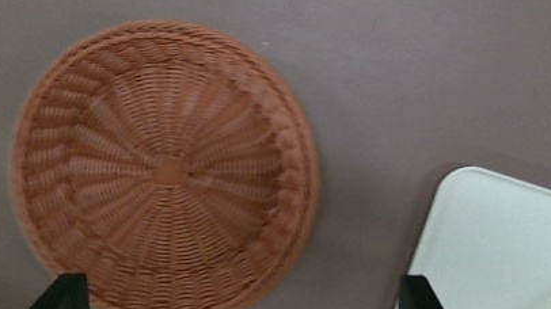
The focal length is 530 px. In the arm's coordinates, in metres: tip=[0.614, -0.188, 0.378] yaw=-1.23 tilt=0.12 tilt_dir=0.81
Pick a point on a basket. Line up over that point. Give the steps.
Basket: pixel (167, 174)
Where the gripper would land: (292, 147)
Gap right in the image ~ -0.126 m
Gap up in the image ~ -0.030 m
Image right, in the arm's axes = (cos(yaw), sin(yaw)) = (cos(-1.23), sin(-1.23)) = (0.334, -0.942)
Image up, in the arm's axes = (-sin(yaw), cos(yaw)) = (0.942, 0.334)
Move = gap right * image right + gap up * image up = -0.126 * (0.334, -0.942) + (-0.030) * (0.942, 0.334) = (-0.070, 0.109) m
New position = tip + move = (0.614, -0.188) + (-0.070, 0.109) = (0.544, -0.079) m
Distance to move = sqrt((-0.070)**2 + 0.109**2) = 0.130 m
Already lined up (within 0.02 m)? 0.130 >= 0.02, so no
